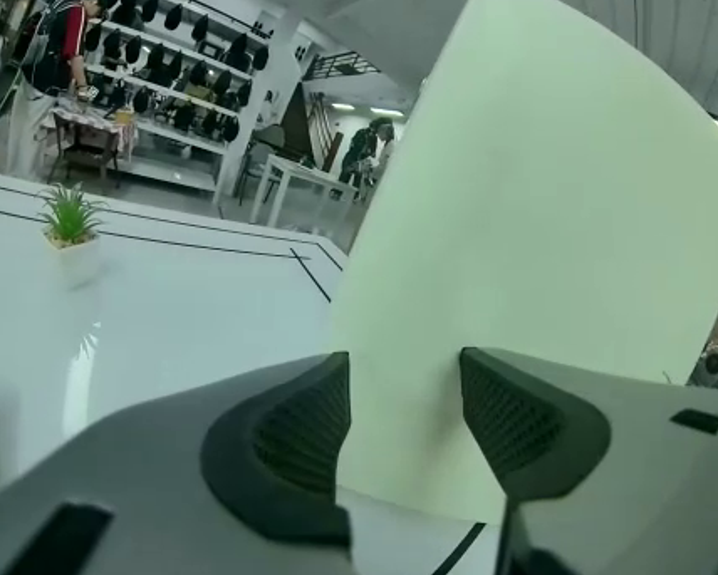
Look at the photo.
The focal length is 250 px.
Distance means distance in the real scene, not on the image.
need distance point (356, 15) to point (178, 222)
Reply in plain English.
A string stretched from point (356, 15) to point (178, 222) would measure 12.5 feet.
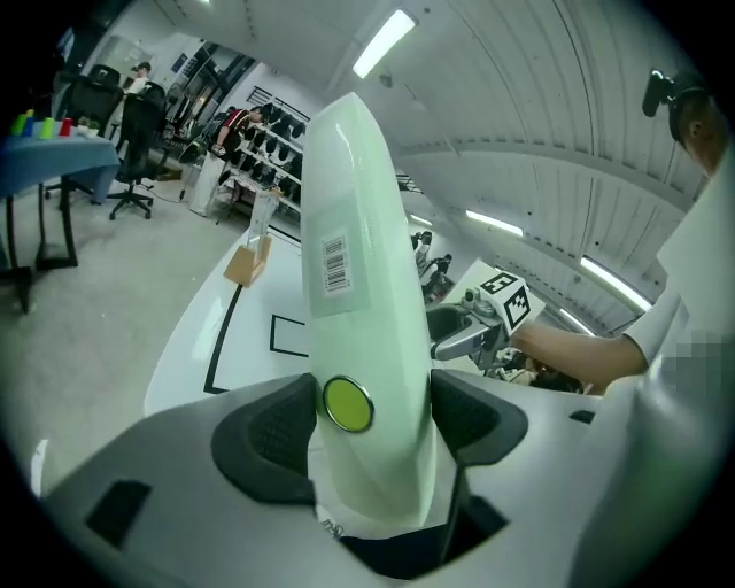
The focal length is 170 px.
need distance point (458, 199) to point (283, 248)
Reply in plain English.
A string stretched from point (458, 199) to point (283, 248) would measure 14.6 feet.
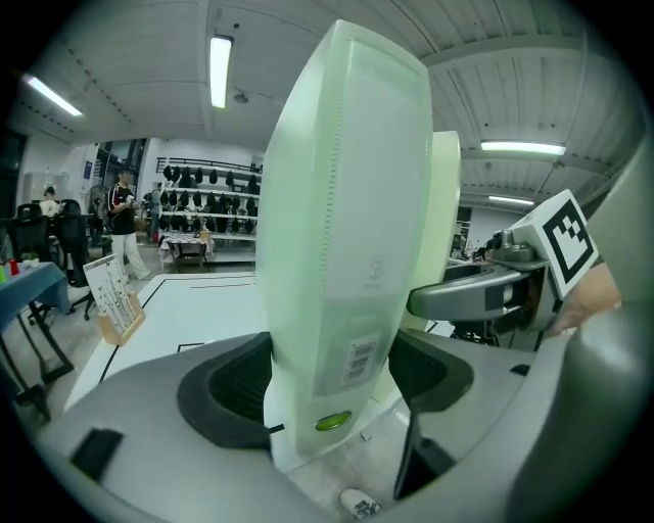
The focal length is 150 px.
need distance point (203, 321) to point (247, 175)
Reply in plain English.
A string stretched from point (203, 321) to point (247, 175) would measure 10.3 feet.
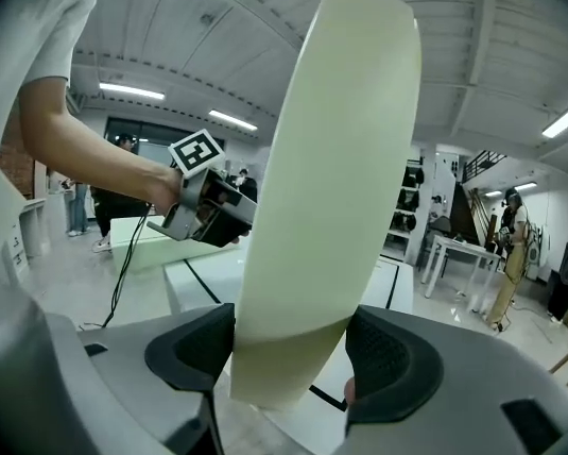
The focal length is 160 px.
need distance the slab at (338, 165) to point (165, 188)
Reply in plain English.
A string stretched from the slab at (338, 165) to point (165, 188) would measure 0.8 feet.
